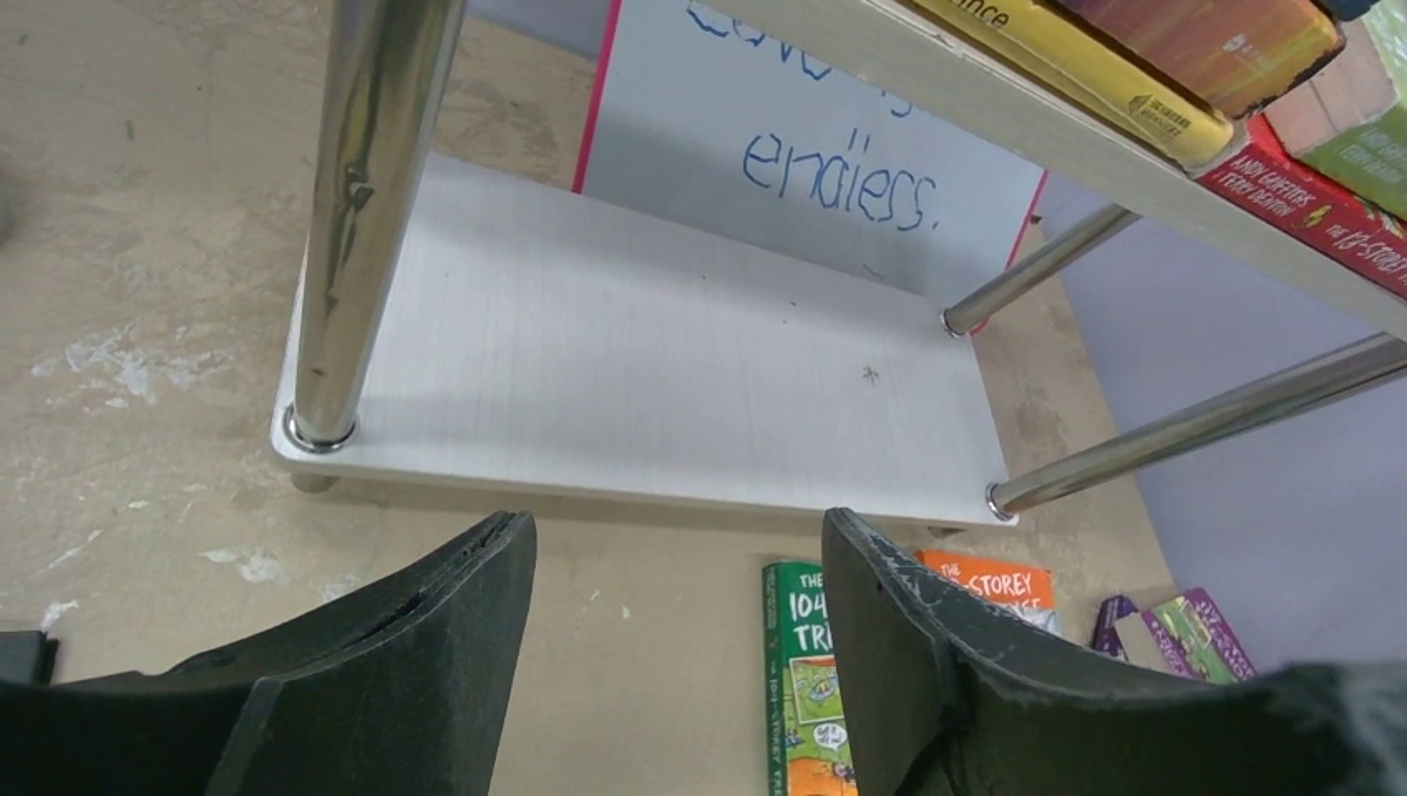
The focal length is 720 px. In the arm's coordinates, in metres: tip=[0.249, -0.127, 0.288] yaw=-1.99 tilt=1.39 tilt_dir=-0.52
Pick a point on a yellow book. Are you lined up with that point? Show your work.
Yellow book: pixel (1057, 58)
Spot straight below the gripper: (425, 700)
Gap right in the image ≈ 0.049 m
Gap up in the image ≈ 0.091 m
Image right, in the arm's axes = (cos(yaw), sin(yaw)) = (cos(-1.99), sin(-1.99)) = (-0.407, -0.913)
Image up, in the arm's axes = (-sin(yaw), cos(yaw)) = (0.913, -0.407)
Move = gap right * image right + gap up * image up = 0.049 * (-0.407, -0.913) + 0.091 * (0.913, -0.407) = (0.063, -0.082) m
Goal = tip + move = (0.249, -0.127) + (0.063, -0.082) = (0.312, -0.209) m
Distance to move = sqrt(0.063^2 + (-0.082)^2) = 0.103 m
Lined up (within 0.02 m)? 0.103 >= 0.02, so no
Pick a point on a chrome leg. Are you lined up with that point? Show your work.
Chrome leg: pixel (1364, 364)
Spot straight below the gripper: (425, 700)
Gap right in the image ≈ 0.365 m
Gap up in the image ≈ 0.145 m
Image right, in the arm's axes = (cos(yaw), sin(yaw)) = (cos(-1.99), sin(-1.99)) = (-0.407, -0.913)
Image up, in the arm's axes = (-sin(yaw), cos(yaw)) = (0.913, -0.407)
Move = gap right * image right + gap up * image up = 0.365 * (-0.407, -0.913) + 0.145 * (0.913, -0.407) = (-0.016, -0.392) m
Goal = tip + move = (0.249, -0.127) + (-0.016, -0.392) = (0.233, -0.519) m
Distance to move = sqrt((-0.016)^2 + (-0.392)^2) = 0.392 m
Lined up (within 0.02 m)? 0.392 >= 0.02, so no
